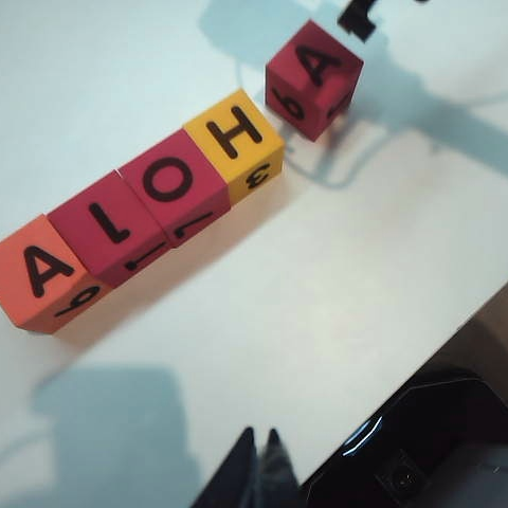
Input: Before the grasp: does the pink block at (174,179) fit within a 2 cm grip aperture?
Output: nope
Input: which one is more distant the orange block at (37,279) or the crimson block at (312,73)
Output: the crimson block
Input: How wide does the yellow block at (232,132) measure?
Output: around 4.4 cm
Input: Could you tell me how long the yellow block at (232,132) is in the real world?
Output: around 6.5 cm
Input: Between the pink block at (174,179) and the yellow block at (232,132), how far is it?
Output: around 4.7 cm
